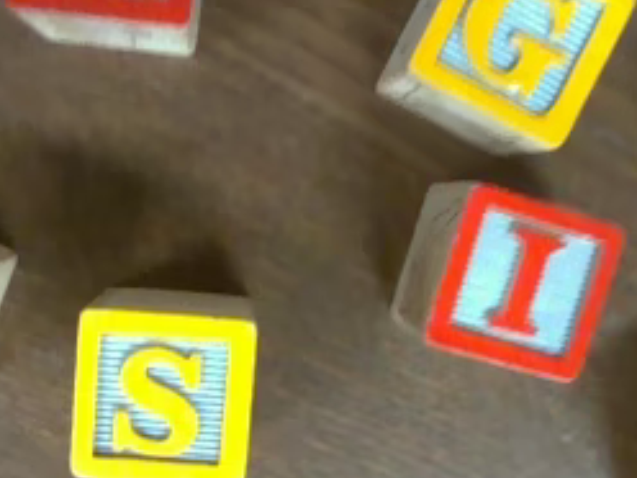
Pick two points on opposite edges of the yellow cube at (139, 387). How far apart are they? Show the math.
Real size ≈ 3.1 cm
Opposite edges: (75, 383), (249, 394)
Size in the image = sqrt((249 - 75)^2 + (394 - 383)^2) = 174 px
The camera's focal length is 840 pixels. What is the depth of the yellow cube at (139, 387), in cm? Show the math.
Depth = focal length * real size / size in the image = 840 * 3.1 / 174 = 15.0 cm
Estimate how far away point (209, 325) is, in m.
0.145
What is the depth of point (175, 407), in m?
0.147
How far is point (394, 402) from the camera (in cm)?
18.5
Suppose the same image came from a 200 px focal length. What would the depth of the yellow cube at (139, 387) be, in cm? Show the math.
Depth = focal length * real size / size in the image = 200 * 3.1 / 174 = 3.6 cm
